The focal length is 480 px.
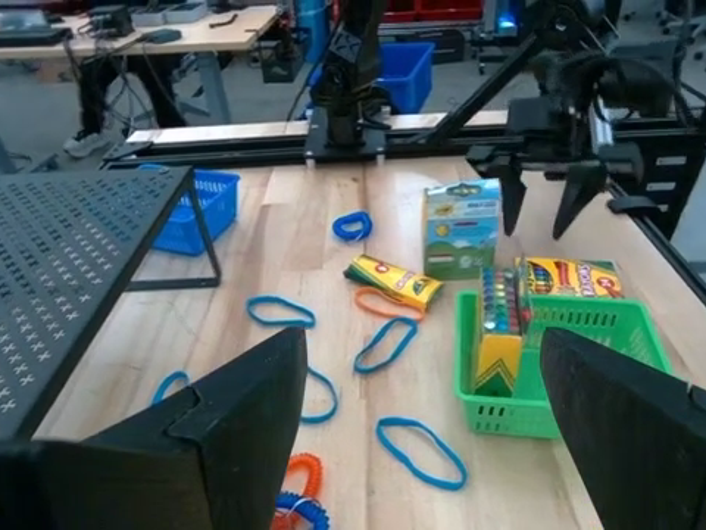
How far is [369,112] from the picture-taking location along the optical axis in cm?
81.8

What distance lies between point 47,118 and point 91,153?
2.593 feet

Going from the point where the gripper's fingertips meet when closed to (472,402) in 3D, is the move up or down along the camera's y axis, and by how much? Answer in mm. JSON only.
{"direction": "down", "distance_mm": 75}

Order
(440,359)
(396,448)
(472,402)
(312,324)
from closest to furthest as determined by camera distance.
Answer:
(472,402) → (396,448) → (440,359) → (312,324)

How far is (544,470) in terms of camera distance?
0.33 metres

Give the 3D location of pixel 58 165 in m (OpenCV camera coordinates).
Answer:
(-1.625, -0.549, 2.732)

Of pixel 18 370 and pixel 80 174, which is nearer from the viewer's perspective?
pixel 18 370

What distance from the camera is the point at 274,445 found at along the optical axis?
86mm

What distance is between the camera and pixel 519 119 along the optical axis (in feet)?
1.52

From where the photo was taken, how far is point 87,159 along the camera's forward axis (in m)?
2.76

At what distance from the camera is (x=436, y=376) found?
0.41 m

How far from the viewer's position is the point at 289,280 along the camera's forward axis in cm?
52.7

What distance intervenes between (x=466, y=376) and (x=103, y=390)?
314mm

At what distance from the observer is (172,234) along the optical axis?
55.7 cm

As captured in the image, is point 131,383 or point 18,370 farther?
point 131,383

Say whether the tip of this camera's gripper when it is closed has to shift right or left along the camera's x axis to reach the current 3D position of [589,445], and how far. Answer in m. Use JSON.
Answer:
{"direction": "right", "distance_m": 0.026}

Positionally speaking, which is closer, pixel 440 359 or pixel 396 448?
pixel 396 448

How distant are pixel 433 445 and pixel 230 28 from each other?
75.20 inches

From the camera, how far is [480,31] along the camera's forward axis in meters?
3.75

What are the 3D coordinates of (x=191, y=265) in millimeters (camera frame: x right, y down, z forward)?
(-184, 1, 561)

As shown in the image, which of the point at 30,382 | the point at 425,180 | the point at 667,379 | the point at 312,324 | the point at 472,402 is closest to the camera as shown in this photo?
the point at 667,379

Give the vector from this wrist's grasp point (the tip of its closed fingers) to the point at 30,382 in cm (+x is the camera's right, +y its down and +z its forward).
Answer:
(-18.2, 4.0, 14.4)

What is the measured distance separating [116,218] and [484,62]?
12.432 feet

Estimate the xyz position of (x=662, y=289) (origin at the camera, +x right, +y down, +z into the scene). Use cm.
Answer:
(31.9, 2.5, 46.6)

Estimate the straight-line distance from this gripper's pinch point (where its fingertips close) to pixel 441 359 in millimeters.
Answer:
322

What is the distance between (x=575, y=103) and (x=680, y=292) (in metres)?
0.22

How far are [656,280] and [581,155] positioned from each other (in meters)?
0.16
